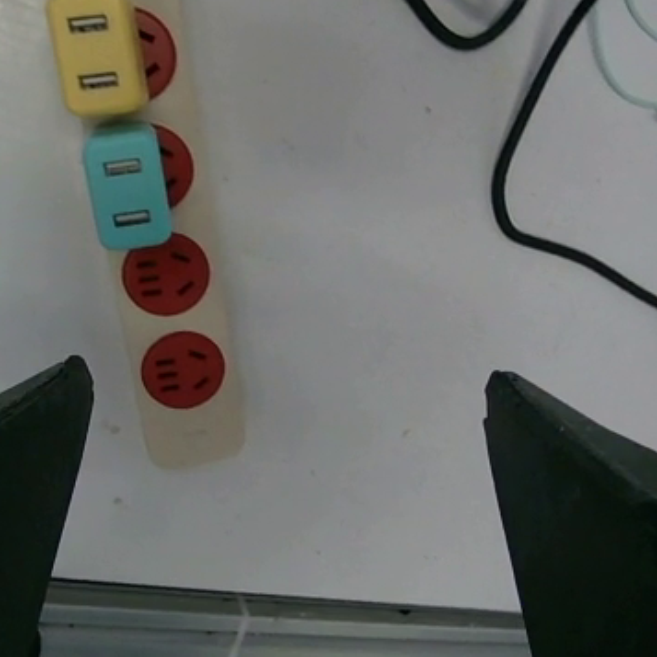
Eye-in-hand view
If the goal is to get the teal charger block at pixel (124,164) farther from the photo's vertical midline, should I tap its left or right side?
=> Right.
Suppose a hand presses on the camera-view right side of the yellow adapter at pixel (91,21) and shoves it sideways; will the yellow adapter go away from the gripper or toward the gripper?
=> Away from the gripper.
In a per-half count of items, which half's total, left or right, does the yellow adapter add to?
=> Left.
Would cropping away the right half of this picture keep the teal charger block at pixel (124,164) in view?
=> Yes.
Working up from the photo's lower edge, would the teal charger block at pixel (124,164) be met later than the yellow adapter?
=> No.
